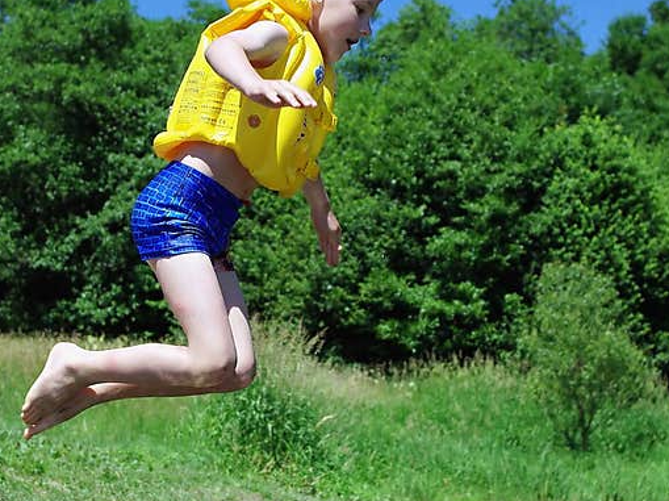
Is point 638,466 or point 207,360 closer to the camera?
point 207,360

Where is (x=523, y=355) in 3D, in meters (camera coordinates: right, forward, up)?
(3.41, 24.71, -1.90)

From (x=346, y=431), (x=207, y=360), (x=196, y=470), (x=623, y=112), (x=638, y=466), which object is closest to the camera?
(x=207, y=360)

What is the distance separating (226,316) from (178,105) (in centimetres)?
78

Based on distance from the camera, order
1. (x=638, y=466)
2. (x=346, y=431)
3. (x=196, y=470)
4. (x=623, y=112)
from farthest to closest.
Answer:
(x=623, y=112), (x=638, y=466), (x=346, y=431), (x=196, y=470)

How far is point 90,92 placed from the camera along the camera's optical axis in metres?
33.7

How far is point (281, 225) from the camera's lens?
1279 inches

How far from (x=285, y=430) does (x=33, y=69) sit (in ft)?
76.6

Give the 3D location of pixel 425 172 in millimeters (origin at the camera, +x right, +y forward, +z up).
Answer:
(2082, 31651, 1779)

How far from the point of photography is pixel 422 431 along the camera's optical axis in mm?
18458

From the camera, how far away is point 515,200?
31546 millimetres

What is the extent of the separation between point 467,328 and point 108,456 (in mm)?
19212

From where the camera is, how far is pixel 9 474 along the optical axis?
1090cm

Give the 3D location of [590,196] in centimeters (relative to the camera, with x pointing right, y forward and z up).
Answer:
(589, 3150, 124)

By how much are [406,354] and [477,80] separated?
7.12 meters

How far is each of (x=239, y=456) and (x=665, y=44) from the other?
40893 mm

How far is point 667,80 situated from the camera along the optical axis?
163ft

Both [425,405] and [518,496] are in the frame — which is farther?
[425,405]

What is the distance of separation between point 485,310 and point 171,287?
85.4 feet

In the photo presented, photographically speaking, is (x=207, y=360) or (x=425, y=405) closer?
(x=207, y=360)

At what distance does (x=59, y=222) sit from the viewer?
35.1 m

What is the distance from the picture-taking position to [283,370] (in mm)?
14760

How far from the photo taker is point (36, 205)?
35.6m
